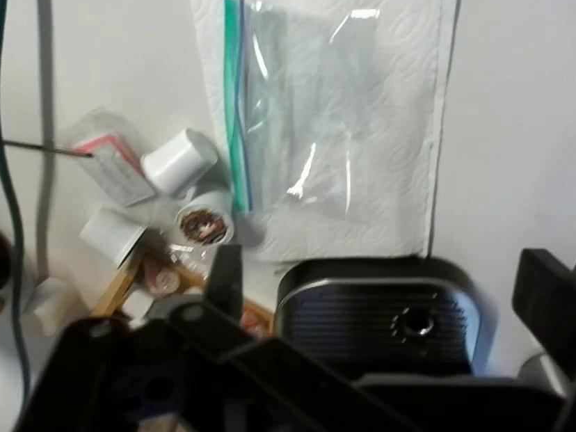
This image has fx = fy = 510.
- Determine the distance from the rack at (116, 287) to point (508, 236). In cm, please.
- 36.8 cm
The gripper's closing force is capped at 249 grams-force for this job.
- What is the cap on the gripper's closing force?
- The closing force is capped at 249 grams-force.
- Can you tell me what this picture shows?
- A robot gripper hovers over a white surface with a clear zip bag on a paper towel, a few small white cups, a wooden box of small items and a black ridged tray.
- Depth reading at the rack at (116, 287)? In cm, please.
- 48.7 cm
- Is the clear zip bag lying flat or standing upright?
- lying flat
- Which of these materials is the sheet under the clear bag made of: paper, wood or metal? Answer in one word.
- Paper
- Point (102, 216) is how far from the camera? In cm, please.
- 47.4 cm
